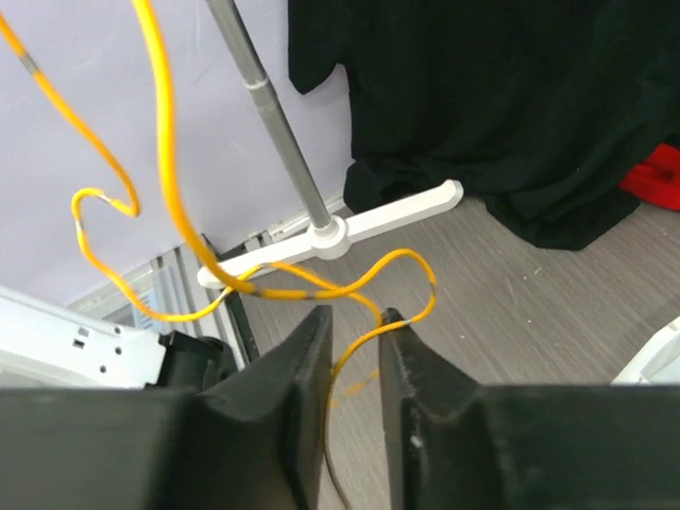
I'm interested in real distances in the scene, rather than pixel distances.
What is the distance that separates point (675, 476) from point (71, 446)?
43mm

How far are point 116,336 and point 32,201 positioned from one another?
32.6cm

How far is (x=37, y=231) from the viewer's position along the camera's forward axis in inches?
24.45

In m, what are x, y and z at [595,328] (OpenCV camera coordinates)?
(0.263, 0.076, 0.458)

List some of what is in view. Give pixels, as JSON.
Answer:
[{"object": "orange cable", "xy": [169, 143]}]

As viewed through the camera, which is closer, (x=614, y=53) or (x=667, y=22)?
(x=667, y=22)

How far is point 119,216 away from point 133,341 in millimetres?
318

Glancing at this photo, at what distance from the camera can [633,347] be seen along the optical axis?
435 millimetres

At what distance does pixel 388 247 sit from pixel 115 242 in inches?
15.52

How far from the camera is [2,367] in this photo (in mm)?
338

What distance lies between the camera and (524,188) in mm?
528

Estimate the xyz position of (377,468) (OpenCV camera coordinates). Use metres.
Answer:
(0.037, 0.207, 0.442)

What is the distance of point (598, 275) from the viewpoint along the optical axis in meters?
0.491

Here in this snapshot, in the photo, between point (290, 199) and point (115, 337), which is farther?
point (290, 199)

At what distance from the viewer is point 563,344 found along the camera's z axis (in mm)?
457

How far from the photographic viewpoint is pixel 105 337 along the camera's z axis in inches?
14.66

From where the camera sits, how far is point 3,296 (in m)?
0.341

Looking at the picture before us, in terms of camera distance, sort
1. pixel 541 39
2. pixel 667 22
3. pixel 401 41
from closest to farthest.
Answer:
pixel 667 22 < pixel 541 39 < pixel 401 41
